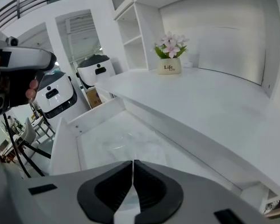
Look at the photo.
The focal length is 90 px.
How far away from the viewer does the drawer floor at x=121, y=140 sit? Round it. Answer in a sentence.
The drawer floor at x=121, y=140 sits 11 inches from the camera.
camera to point x=116, y=98 distance pls
Round it. Answer in a sentence.
The camera sees point x=116, y=98 at a depth of 15 inches.
checking depth order, point x=64, y=157 or point x=118, y=98 nearer the camera? Answer in a sentence.
For point x=64, y=157 versus point x=118, y=98, closer to the camera is point x=64, y=157.
Compute the norm of the vector from the drawer floor at x=121, y=140 to point x=170, y=48. Round it. Answer in a sentence.
The drawer floor at x=121, y=140 and point x=170, y=48 are 16 inches apart.
For this image, determine the depth of point x=210, y=135. Round it. Answer in a sentence.
Measured from the camera, point x=210, y=135 is 4 inches away.
Give the depth of point x=136, y=154 relative to the camera. Round it. Answer in a sentence.
Judging by eye, point x=136, y=154 is 9 inches from the camera.
